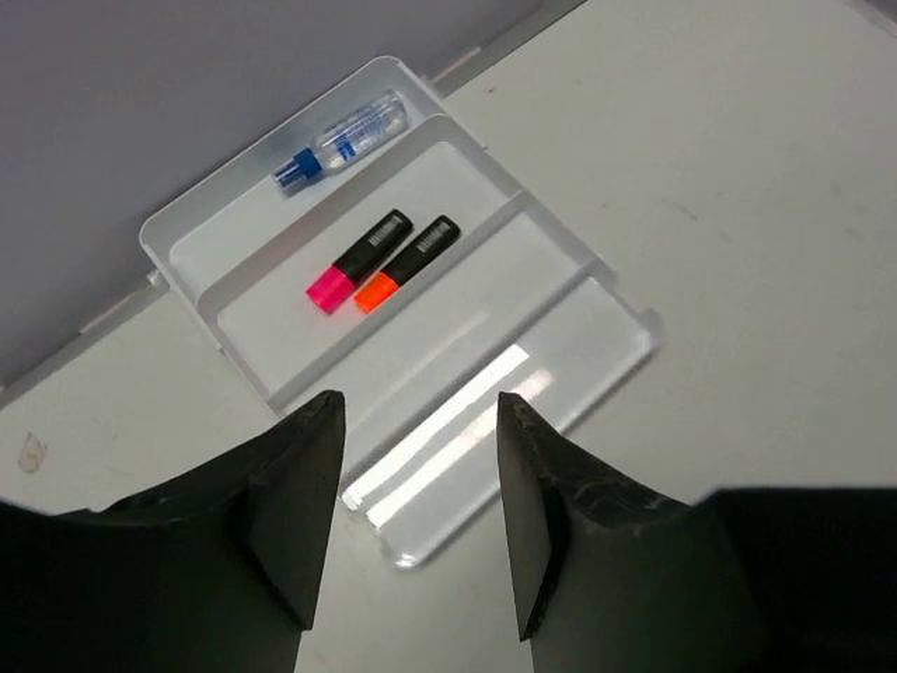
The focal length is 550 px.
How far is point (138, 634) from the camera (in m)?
0.055
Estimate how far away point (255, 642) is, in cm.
8.1
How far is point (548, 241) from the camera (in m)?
0.462
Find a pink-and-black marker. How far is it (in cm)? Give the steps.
Location: (360, 261)
Endpoints: (316, 305), (405, 216)
Span in pixels = √((405 - 316)² + (305 - 216)²) = 126 px
Physical span ≈ 10.5 cm
Distance from the camera = focal length · physical span / span in pixels = 550 · 10.5 / 126 = 45.8 cm
